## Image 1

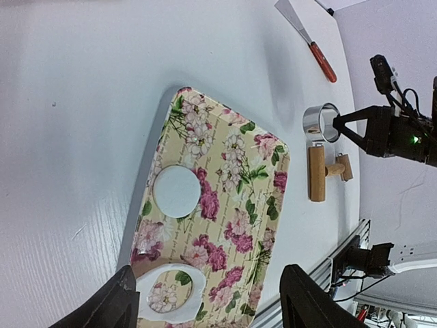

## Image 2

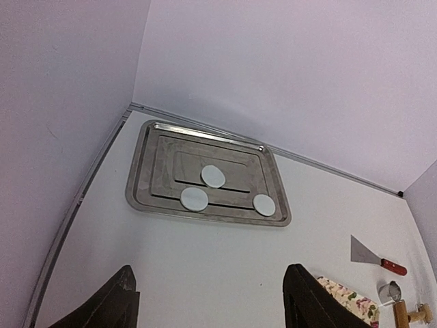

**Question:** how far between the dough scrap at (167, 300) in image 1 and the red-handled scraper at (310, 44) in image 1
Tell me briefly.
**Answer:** Straight line: 22 inches.

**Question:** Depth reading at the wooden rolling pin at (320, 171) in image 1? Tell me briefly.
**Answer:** Approximately 16 inches.

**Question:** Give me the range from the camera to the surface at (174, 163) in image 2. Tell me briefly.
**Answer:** About 20 inches.

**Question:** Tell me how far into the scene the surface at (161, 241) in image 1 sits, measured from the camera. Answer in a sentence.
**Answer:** It's 9 inches away.

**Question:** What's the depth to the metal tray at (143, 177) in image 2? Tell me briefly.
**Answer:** About 18 inches from the camera.

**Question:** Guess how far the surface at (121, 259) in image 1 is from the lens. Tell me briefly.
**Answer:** Somewhere near 8 inches.

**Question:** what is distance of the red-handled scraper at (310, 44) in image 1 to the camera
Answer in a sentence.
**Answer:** The camera is 18 inches from the red-handled scraper at (310, 44) in image 1.

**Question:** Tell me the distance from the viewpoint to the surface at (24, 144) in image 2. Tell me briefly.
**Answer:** Somewhere near 8 inches.

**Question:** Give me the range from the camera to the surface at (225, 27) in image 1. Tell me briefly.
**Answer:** Estimated at 12 inches.

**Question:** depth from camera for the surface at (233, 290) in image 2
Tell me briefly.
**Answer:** Depth: 14 inches.

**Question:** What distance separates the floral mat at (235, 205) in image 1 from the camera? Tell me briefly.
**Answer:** Estimated at 12 inches.

